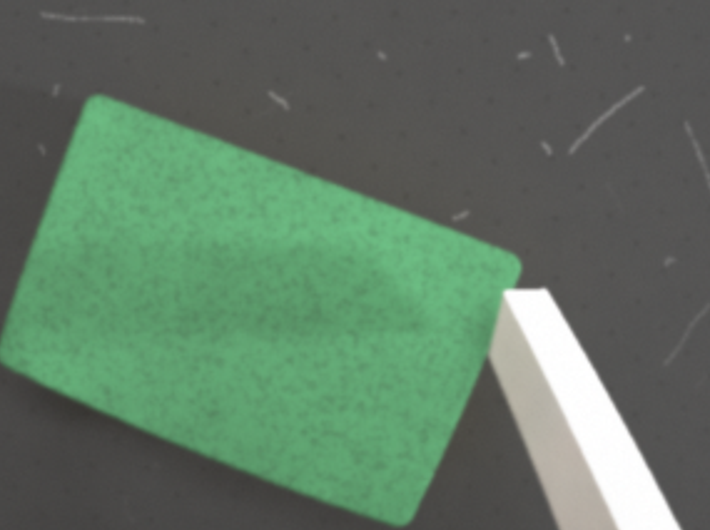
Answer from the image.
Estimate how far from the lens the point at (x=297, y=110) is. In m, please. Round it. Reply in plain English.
Seen from the camera, the point at (x=297, y=110) lies at a depth of 0.19 metres.
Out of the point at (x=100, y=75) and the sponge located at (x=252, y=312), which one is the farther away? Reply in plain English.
Of the point at (x=100, y=75) and the sponge located at (x=252, y=312), the one farther from the camera is the point at (x=100, y=75).
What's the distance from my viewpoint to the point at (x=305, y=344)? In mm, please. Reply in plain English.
The point at (x=305, y=344) is at a depth of 158 millimetres.
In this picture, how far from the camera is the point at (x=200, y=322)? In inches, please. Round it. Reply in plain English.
From the viewpoint of this photo, the point at (x=200, y=322) is 6 inches away.
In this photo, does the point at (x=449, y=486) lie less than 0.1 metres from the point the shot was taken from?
No
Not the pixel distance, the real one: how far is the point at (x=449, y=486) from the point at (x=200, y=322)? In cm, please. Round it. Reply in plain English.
The distance separating the point at (x=449, y=486) and the point at (x=200, y=322) is roughly 9 centimetres.
